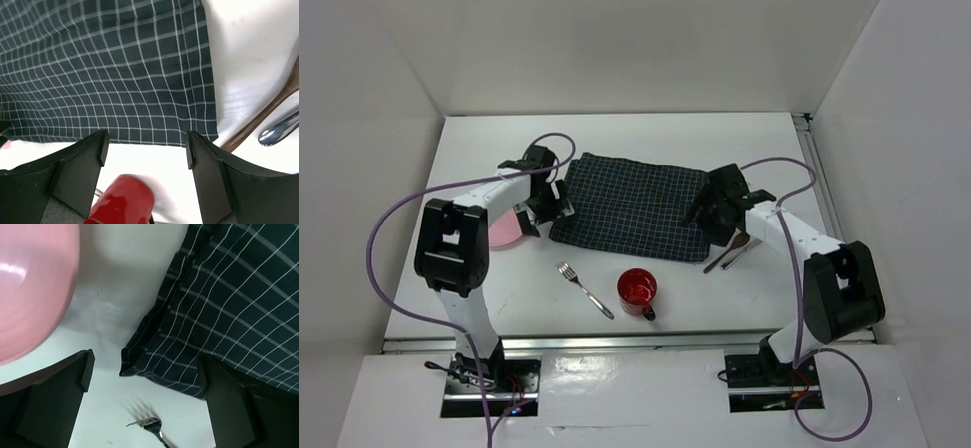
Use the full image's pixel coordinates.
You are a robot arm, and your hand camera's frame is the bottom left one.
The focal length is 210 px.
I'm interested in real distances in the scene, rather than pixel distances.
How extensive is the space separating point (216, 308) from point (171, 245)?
55mm

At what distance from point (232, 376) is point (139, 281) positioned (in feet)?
0.27

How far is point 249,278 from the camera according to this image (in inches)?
5.29

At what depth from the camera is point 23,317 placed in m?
0.14

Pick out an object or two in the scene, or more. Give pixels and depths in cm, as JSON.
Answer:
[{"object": "pink plate", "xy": [22, 279], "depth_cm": 12.9}]

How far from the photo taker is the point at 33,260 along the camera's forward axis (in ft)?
0.40

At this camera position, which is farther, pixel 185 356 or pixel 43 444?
pixel 185 356

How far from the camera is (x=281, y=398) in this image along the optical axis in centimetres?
6.6

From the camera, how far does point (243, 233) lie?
0.12 meters

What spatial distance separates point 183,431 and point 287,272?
0.722 ft

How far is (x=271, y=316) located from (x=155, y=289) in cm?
9.1

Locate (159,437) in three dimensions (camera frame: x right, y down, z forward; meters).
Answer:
(0.013, 0.133, 0.267)

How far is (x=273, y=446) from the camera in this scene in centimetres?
6.5

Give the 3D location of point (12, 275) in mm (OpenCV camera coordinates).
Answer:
(-86, -38, 127)

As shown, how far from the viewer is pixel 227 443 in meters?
0.10

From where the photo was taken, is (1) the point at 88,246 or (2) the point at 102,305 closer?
(1) the point at 88,246

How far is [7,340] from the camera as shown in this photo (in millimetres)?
143
